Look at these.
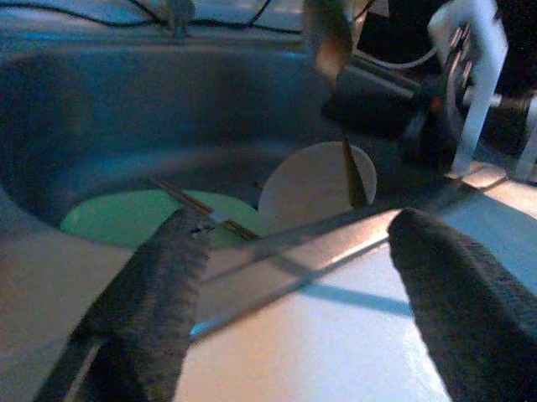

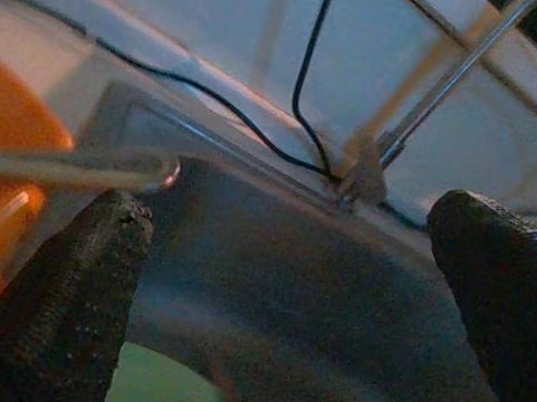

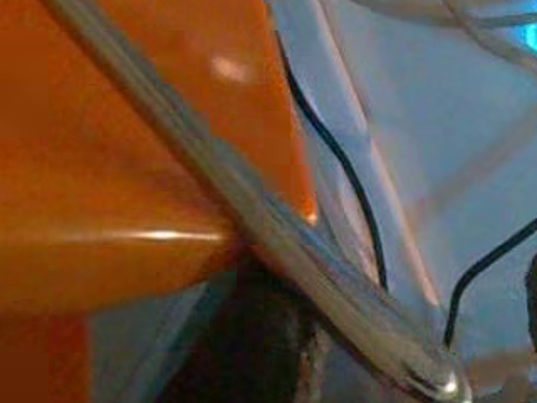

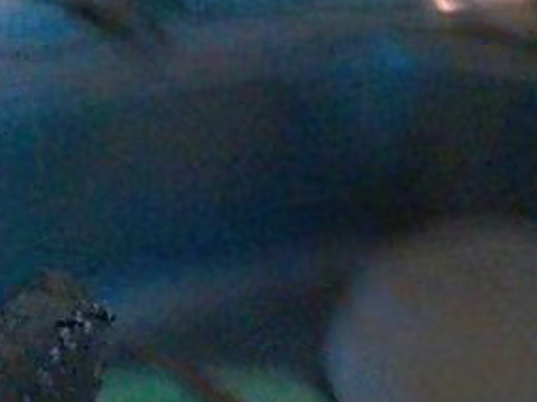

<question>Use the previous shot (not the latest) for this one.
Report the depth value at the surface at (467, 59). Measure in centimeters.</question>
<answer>~40.4 cm</answer>
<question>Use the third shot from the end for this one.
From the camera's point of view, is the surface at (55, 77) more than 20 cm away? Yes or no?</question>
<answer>yes</answer>
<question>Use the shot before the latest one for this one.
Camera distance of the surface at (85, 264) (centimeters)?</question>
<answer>~7.5 cm</answer>
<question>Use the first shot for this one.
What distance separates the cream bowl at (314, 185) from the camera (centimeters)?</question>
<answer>~46.1 cm</answer>
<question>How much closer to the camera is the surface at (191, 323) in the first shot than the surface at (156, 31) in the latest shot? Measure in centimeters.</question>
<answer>46.3 cm</answer>
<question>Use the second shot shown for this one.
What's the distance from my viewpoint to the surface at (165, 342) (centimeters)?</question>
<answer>~41.9 cm</answer>
